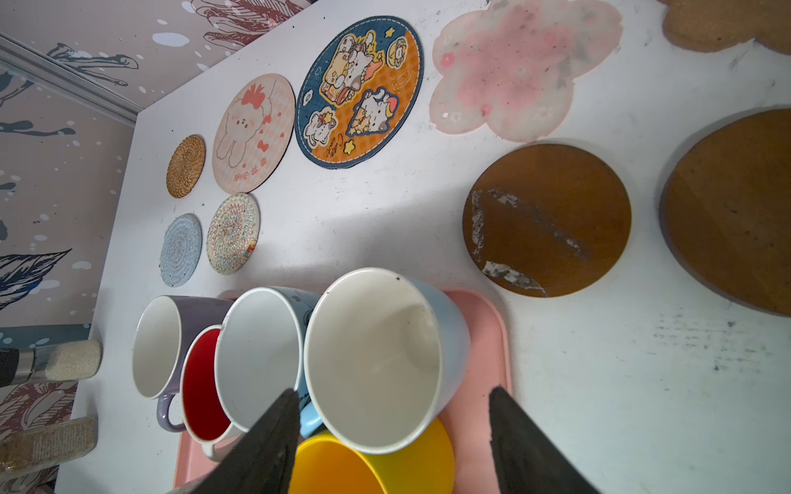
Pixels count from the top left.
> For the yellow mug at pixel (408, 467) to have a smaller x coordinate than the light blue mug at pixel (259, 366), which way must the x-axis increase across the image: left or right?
left
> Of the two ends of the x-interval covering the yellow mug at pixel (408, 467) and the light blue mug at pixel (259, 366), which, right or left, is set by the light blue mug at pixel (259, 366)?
left
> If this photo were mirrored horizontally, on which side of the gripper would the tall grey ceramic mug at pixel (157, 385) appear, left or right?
right
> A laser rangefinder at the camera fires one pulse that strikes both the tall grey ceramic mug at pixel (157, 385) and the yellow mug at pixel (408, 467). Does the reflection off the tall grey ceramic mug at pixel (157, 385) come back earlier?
no
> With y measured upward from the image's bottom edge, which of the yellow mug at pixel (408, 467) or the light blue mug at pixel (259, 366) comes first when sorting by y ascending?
the yellow mug
